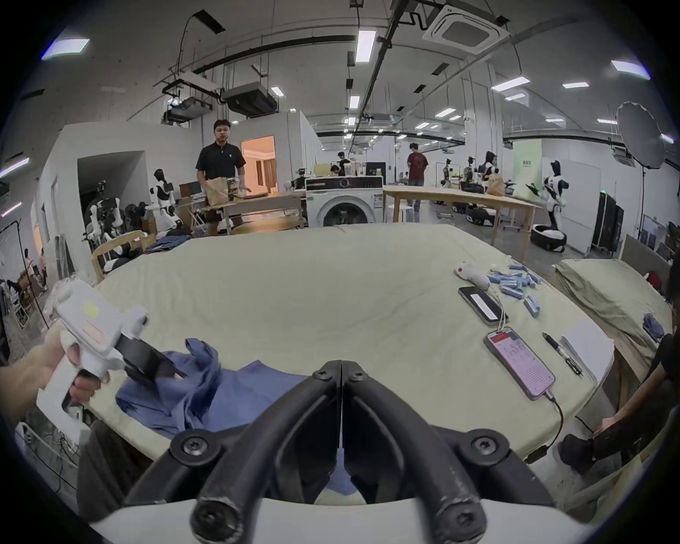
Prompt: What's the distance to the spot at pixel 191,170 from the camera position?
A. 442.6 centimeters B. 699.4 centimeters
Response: A. 442.6 centimeters

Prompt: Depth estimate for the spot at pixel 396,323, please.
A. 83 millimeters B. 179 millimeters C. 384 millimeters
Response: C. 384 millimeters

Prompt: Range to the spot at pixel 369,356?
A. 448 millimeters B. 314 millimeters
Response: B. 314 millimeters

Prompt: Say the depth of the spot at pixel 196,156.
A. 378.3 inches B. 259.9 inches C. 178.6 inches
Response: C. 178.6 inches

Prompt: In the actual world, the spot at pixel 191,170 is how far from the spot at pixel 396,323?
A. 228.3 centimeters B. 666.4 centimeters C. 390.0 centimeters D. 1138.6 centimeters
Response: B. 666.4 centimeters

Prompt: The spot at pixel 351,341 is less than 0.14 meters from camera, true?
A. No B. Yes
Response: A. No

